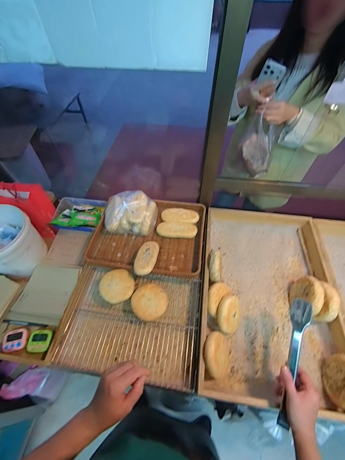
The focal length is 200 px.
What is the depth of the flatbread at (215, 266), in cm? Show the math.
Opposite edges: (215, 250), (215, 282)
Physical span ≈ 10.5 cm
Apparent span = 282 - 250 = 32 px
Distance = focal length × physical span / apparent span = 200 × 10.5 / 32 = 65.6 cm
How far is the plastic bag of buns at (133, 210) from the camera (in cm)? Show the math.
Opposite edges: (104, 213), (157, 213)
Physical span ≈ 20.5 cm
Apparent span = 157 - 104 = 53 px
Distance = focal length × physical span / apparent span = 200 × 20.5 / 53 = 77.4 cm
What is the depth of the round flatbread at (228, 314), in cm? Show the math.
Opposite edges: (232, 294), (226, 334)
Physical span ≈ 12.4 cm
Apparent span = √((232 - 226)² + (334 - 294)²) = 40 px
Distance = focal length × physical span / apparent span = 200 × 12.4 / 40 = 62.0 cm
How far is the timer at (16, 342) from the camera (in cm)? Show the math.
Opposite edges: (2, 340), (27, 340)
Physical span ≈ 7.6 cm
Apparent span = 27 - 2 = 25 px
Distance = focal length × physical span / apparent span = 200 × 7.6 / 25 = 60.8 cm
